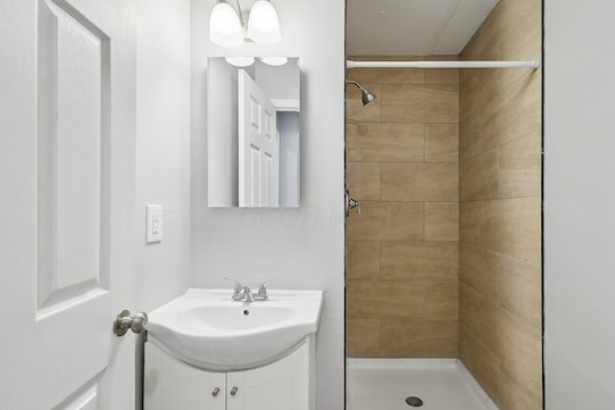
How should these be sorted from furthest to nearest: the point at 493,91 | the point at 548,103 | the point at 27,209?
the point at 493,91 → the point at 548,103 → the point at 27,209

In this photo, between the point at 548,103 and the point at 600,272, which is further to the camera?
the point at 548,103

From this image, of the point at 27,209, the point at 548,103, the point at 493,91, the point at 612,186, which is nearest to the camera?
the point at 27,209

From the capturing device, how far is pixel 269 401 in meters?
1.24

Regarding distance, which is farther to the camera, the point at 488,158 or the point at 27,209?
the point at 488,158

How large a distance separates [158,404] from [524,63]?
1963 millimetres

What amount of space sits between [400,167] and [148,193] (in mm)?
1847

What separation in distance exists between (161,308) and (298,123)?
93 centimetres

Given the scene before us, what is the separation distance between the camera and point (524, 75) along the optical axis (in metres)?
1.81

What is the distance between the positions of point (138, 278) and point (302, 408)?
69 centimetres

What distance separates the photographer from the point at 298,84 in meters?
1.69

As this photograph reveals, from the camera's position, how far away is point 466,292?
8.48ft

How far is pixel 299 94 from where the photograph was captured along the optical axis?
5.57 ft

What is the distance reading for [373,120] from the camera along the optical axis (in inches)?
109

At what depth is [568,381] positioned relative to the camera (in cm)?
143

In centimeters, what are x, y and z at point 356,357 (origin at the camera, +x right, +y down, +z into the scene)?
(35, 109, 275)

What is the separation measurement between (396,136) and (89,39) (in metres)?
2.26

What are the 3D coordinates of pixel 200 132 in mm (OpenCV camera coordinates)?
(-479, -326, 1760)

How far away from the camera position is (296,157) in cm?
170

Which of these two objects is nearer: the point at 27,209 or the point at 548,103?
the point at 27,209

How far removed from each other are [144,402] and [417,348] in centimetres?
201

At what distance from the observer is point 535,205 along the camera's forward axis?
1.68 m

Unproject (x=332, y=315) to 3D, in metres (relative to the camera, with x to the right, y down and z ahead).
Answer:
(0.11, 0.48, 1.69)
